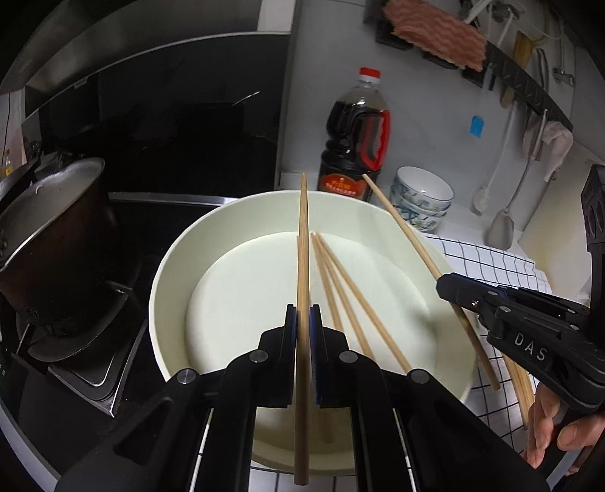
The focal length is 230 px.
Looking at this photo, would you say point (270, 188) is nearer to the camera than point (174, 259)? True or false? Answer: false
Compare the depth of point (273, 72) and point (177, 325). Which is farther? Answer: point (273, 72)
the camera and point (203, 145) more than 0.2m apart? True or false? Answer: true
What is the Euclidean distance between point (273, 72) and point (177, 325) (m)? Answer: 0.332m
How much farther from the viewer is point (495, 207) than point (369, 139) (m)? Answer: 0.128m
